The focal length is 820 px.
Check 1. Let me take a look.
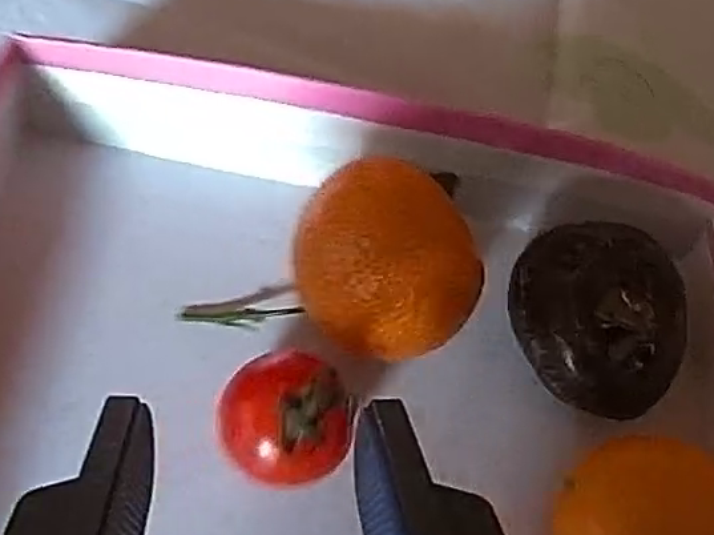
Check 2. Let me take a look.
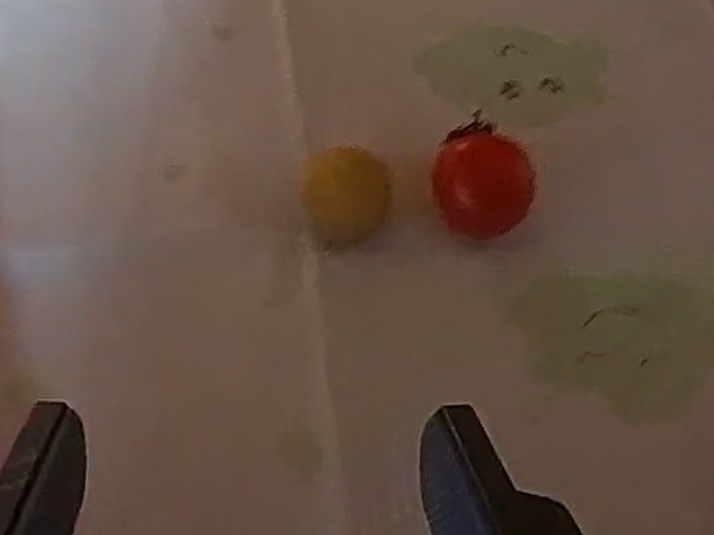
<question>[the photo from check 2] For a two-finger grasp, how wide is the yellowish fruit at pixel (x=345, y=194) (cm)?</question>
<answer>Maybe 2 cm.</answer>
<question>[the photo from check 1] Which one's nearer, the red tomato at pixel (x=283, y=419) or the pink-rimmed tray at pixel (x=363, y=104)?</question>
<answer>Pretty sure it's the red tomato.</answer>
